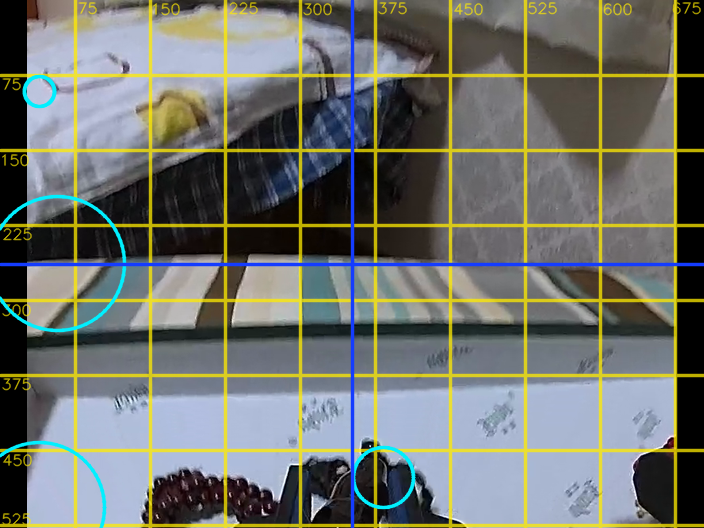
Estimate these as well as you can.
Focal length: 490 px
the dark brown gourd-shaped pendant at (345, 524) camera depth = 10.4 centimeters
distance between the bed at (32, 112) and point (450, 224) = 72.8 centimeters
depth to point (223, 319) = 22.1 centimeters
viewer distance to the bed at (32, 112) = 46.0 centimeters
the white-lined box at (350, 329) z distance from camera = 17.8 centimeters
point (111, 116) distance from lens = 48.4 centimeters
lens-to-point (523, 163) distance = 76.8 centimeters
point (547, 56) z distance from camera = 66.0 centimeters
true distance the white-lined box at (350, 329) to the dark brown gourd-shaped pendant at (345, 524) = 8.3 centimeters
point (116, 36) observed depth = 69.4 centimeters
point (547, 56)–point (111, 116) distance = 60.3 centimeters
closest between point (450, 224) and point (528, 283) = point (528, 283)
